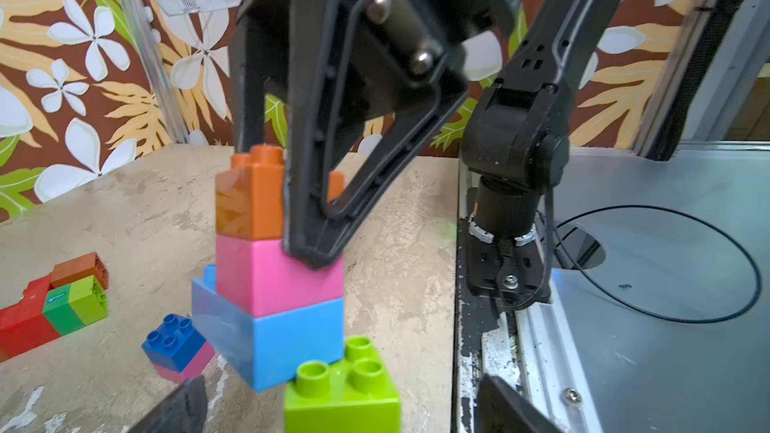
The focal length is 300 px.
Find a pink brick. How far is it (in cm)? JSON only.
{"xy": [266, 282], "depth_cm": 8.1}
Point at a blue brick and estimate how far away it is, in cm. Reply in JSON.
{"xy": [171, 345], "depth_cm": 22.5}
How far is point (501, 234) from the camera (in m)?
0.337
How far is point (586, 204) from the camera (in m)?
0.403
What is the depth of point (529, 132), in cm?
25.7
